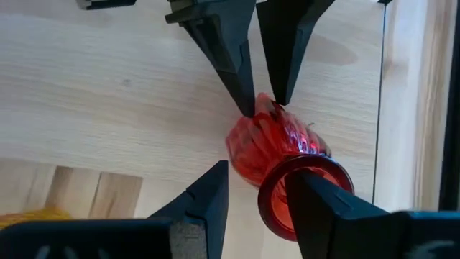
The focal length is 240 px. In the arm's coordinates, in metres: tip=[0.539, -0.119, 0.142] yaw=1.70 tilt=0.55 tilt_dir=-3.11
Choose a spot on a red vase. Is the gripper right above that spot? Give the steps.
Red vase: at (275, 147)
Spot straight below the gripper: (249, 170)
Offset right in the image ~ 0.014 m
Offset up in the image ~ 0.012 m
Image right, in the arm's axes = (cos(yaw), sin(yaw)) = (cos(1.70), sin(1.70)) = (-0.129, 0.992)
Image up, in the arm's axes = (-sin(yaw), cos(yaw)) = (-0.992, -0.129)
Move = offset right * image right + offset up * image up = 0.014 * (-0.129, 0.992) + 0.012 * (-0.992, -0.129) = (-0.014, 0.012) m
Target = tip + move = (0.539, -0.119) + (-0.014, 0.012) = (0.525, -0.107) m
Distance to move = sqrt((-0.014)**2 + 0.012**2) = 0.018 m
Lined up (within 0.02 m)? 0.018 < 0.02, so yes
